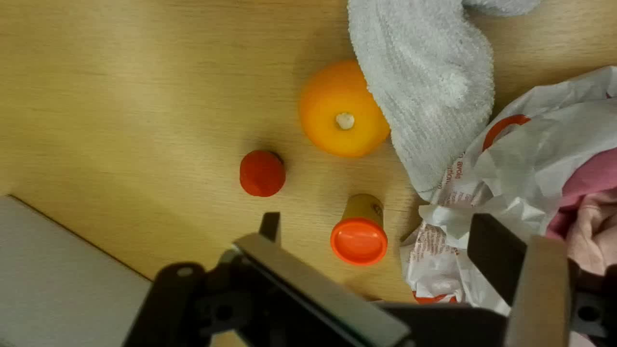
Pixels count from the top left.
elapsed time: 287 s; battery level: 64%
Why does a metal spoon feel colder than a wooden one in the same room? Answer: Metal conducts heat away from your hand faster than wood does.
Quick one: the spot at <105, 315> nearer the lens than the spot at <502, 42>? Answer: nope
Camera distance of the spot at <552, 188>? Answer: 219 mm
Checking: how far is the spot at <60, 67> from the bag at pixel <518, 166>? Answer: 430 mm
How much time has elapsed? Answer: 287 seconds
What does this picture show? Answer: A dark gripper reaches over a light wooden surface holding an orange fruit, a small red object, a small container with an orange-red end, a pale cloth and a white plastic bag.
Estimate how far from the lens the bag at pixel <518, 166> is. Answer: 220 mm
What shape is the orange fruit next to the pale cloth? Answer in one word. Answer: Round
